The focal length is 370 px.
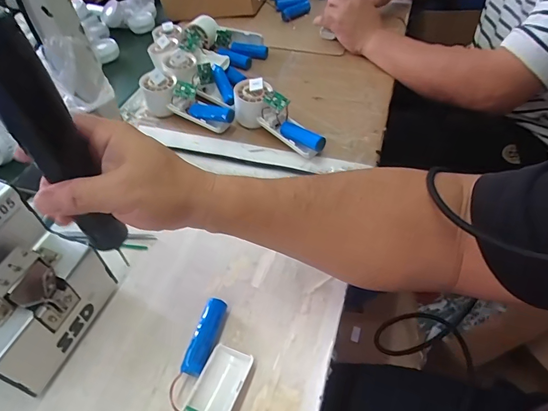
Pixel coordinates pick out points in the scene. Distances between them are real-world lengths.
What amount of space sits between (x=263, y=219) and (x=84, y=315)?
0.21 metres

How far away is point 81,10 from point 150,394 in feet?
2.94

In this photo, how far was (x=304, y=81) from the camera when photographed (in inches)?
26.07

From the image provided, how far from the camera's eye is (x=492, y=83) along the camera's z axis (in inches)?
21.39

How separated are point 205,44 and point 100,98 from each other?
0.28 meters

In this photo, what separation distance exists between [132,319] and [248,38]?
1.846 ft

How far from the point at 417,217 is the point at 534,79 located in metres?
0.37

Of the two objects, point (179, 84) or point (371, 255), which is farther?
point (179, 84)

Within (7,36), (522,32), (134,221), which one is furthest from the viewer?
(522,32)

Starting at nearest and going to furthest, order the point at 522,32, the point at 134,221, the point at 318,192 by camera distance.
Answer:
the point at 134,221
the point at 318,192
the point at 522,32

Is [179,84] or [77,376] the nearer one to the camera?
[77,376]

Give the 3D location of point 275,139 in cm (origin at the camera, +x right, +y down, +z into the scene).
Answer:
(0.2, -9.7, 55.1)

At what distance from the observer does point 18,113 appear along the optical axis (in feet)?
0.74

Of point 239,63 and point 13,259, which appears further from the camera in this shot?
point 239,63

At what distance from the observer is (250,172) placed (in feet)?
1.70

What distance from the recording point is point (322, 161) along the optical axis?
524mm

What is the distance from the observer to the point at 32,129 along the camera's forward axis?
9.29 inches

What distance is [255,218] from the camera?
311mm

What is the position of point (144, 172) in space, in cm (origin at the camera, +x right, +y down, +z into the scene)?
(-9.4, -2.4, 26.6)

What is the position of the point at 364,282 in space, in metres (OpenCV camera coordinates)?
(0.079, 0.068, 0.334)

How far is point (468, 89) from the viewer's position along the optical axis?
55.9cm

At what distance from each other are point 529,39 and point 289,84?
0.34 m

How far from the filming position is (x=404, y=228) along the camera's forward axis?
0.31 meters
